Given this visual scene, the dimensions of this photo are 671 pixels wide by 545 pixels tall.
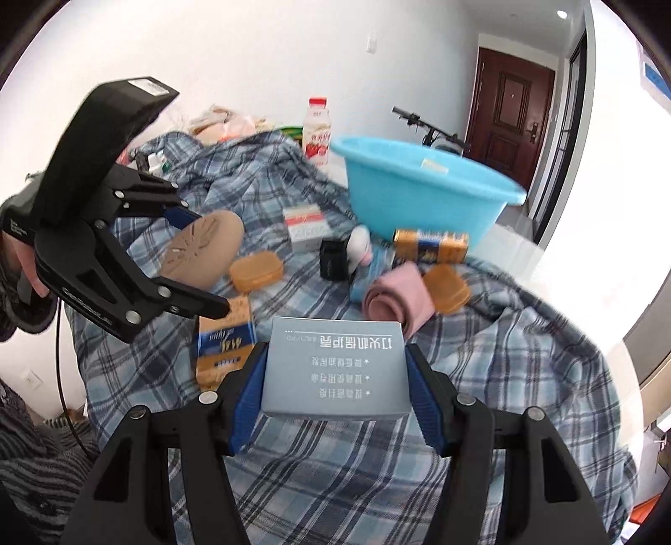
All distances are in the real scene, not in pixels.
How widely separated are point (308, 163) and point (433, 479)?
0.517 meters

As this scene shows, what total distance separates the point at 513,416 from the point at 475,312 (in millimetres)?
202

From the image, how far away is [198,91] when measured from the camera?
22.58 inches

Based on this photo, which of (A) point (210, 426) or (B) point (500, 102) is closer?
(A) point (210, 426)

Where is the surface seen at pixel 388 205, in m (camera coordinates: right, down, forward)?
(0.065, -0.090, 0.292)

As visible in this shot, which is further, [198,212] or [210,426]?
[198,212]

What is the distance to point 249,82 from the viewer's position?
0.691 metres

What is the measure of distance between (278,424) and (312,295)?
0.144m

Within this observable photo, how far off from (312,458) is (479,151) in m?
4.316

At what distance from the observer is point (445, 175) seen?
0.224 meters

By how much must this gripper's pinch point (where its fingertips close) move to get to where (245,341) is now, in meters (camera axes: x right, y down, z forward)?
(-0.075, 0.013, 0.074)

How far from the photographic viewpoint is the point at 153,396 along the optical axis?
6.60 inches

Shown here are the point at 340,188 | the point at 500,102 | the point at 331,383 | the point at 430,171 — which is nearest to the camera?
the point at 331,383

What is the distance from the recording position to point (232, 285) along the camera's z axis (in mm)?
282

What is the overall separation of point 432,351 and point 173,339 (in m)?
0.247

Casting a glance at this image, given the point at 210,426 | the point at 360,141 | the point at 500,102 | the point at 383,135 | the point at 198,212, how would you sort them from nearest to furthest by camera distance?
the point at 210,426
the point at 198,212
the point at 360,141
the point at 383,135
the point at 500,102

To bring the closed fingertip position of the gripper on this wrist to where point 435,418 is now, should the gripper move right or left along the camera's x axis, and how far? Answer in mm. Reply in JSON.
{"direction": "right", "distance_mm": 32}

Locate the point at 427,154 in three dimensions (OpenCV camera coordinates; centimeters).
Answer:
(18.8, -25.4, 44.7)

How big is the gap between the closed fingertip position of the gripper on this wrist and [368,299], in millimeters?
116

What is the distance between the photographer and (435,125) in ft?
6.995

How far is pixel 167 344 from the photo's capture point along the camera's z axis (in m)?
0.201

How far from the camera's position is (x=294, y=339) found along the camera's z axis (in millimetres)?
112

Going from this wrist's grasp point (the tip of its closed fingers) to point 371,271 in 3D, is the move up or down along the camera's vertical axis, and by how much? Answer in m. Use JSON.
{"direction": "up", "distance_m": 0.047}

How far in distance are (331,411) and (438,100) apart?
2.777 m

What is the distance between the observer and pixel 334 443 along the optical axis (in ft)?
0.538

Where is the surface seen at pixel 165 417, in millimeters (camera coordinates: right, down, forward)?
(-57, 46, 65)

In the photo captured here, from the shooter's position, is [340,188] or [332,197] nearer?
[332,197]
